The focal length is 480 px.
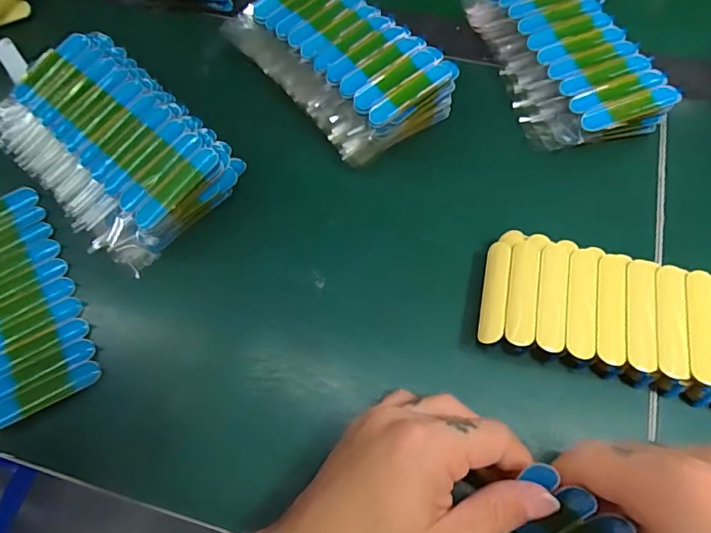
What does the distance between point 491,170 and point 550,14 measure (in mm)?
130

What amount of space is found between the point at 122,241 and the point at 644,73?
35.0cm

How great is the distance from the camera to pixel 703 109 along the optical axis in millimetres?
345

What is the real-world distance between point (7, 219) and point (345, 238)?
22.2 cm

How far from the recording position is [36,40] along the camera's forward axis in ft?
1.34

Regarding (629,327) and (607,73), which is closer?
(629,327)

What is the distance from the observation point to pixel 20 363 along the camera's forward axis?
0.920 ft

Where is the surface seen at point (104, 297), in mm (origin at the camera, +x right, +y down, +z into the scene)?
(-157, 19, 302)

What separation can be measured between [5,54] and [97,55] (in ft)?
0.38

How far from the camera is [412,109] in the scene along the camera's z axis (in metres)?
0.31

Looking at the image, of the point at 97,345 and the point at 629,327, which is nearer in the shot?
the point at 629,327

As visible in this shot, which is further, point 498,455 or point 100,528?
point 100,528

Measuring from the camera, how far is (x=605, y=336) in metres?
0.25

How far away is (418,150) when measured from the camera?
1.101 ft

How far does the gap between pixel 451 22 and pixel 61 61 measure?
290 millimetres

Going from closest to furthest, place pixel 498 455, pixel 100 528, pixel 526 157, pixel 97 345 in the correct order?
pixel 498 455 → pixel 97 345 → pixel 526 157 → pixel 100 528

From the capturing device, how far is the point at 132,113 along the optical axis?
0.992 ft

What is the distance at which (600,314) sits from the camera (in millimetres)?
257

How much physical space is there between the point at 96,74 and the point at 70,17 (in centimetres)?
20.4

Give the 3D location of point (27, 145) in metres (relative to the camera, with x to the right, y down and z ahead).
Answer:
(-0.213, -0.079, 0.314)

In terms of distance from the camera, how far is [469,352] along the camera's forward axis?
0.28 meters

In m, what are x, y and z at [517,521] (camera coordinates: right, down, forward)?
(0.067, 0.106, 0.201)

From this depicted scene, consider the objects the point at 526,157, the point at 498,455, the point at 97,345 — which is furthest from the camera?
the point at 526,157
